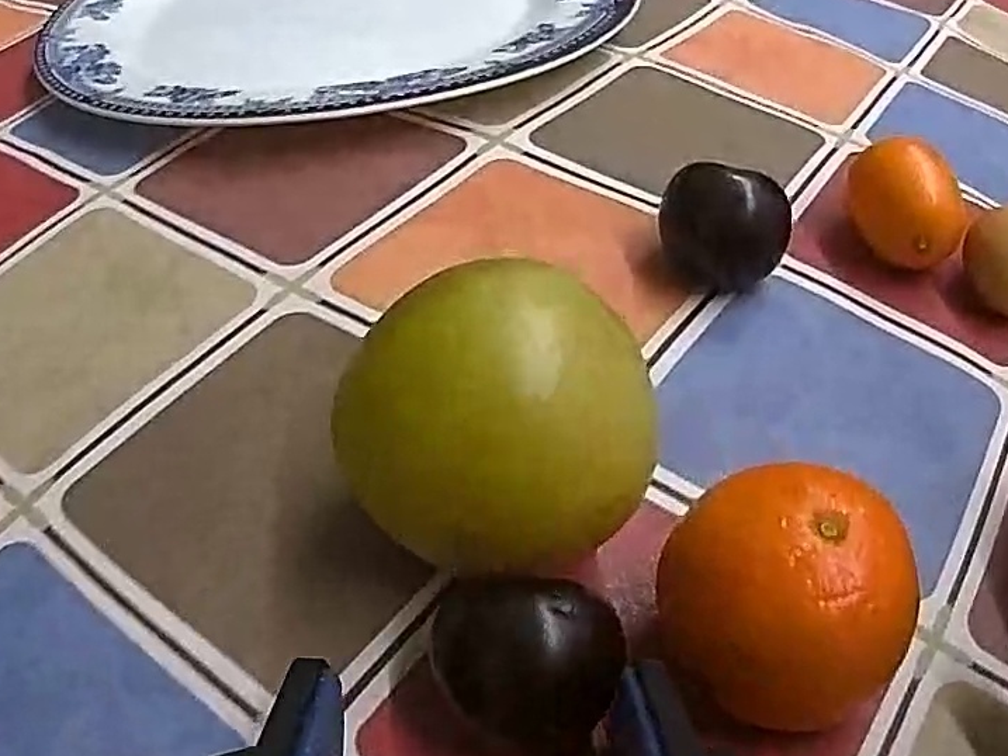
Tell me which is wider in reality: the yellow-green blemished fruit at <491, 413> or the smaller orange at <906, 204>.
the yellow-green blemished fruit
Keeping the smaller orange at <906, 204> where it is, which way must the yellow-green blemished fruit at <491, 413> be moved to reach it, right or left?
right
Judging by the image, which way, down or up, should the smaller orange at <906, 204> go to reach the yellow-green blemished fruit at <491, 413>?
down
Moving the yellow-green blemished fruit at <491, 413> so it sits at the smaller orange at <906, 204>: farther from the camera, or closer to the camera?
farther
